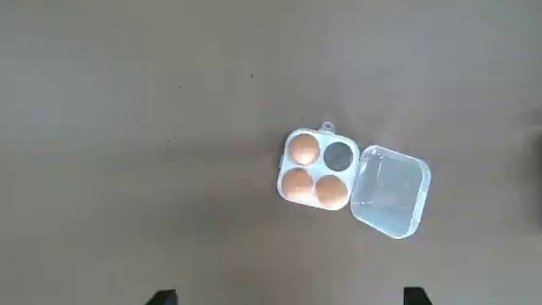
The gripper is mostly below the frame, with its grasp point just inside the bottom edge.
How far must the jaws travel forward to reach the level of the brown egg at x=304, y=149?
35.7 centimetres
